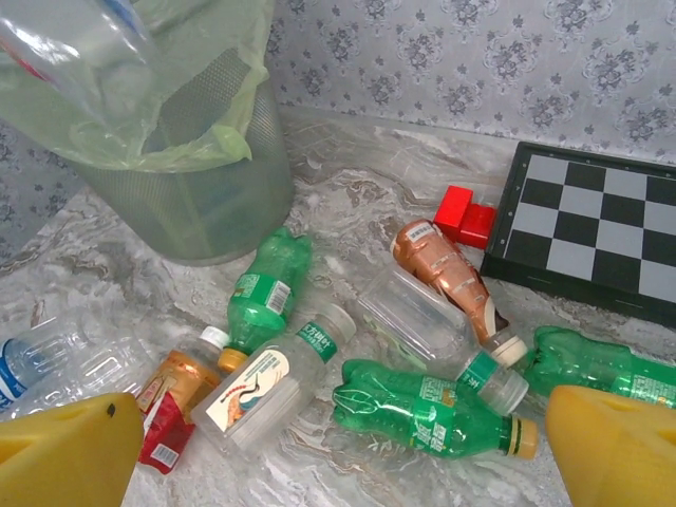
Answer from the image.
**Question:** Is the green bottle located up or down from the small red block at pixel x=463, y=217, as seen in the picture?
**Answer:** down

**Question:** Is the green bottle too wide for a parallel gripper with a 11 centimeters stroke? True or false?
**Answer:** false

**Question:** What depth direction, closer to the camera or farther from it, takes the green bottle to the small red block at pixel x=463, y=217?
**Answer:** farther

